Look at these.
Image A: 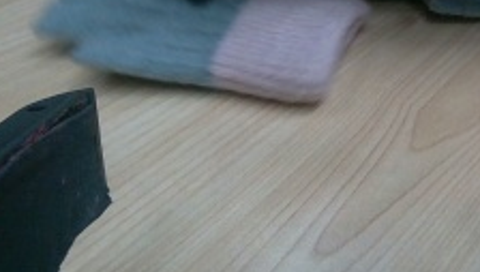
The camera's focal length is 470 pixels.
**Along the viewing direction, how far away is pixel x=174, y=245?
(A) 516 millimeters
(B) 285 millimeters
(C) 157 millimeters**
(C) 157 millimeters

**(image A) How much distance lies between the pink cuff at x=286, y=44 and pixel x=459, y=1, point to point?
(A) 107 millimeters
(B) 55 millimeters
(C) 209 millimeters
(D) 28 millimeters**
(A) 107 millimeters

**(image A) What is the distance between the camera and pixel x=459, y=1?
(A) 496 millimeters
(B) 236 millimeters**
(B) 236 millimeters

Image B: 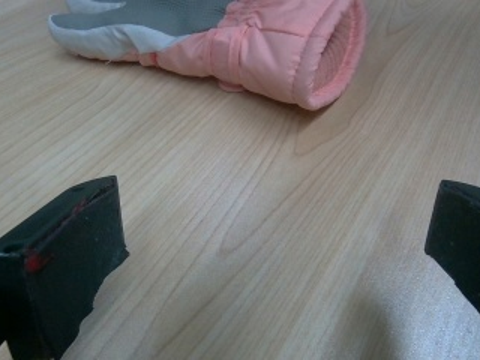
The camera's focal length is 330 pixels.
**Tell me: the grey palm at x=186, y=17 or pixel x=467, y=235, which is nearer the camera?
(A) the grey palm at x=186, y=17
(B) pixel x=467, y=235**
(B) pixel x=467, y=235

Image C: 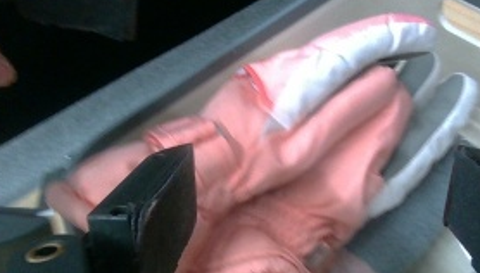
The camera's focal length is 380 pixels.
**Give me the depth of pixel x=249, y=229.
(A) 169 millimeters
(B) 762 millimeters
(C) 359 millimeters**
(A) 169 millimeters

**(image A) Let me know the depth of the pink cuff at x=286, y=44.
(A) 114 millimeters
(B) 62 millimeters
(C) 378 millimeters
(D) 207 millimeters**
(D) 207 millimeters

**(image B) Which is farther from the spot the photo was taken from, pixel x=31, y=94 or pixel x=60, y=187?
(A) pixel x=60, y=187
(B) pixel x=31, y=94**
(B) pixel x=31, y=94

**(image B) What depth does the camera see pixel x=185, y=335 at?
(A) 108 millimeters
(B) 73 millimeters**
(A) 108 millimeters

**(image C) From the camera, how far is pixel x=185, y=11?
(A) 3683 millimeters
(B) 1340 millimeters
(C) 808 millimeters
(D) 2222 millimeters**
(B) 1340 millimeters

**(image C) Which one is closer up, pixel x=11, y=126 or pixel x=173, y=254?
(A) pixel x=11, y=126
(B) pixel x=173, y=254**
(B) pixel x=173, y=254

